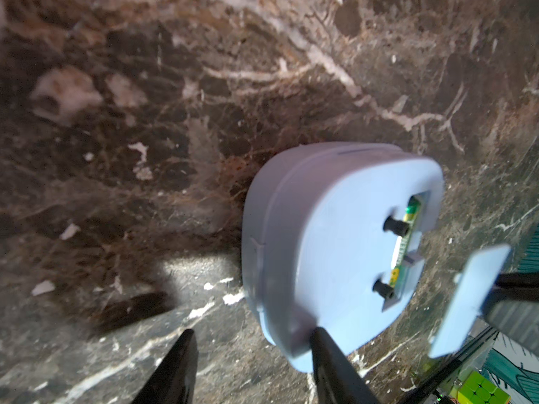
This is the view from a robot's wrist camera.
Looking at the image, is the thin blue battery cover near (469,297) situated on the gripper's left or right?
I'd say right.
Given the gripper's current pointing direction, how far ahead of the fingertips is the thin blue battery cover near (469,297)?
Looks like 0.7 cm.
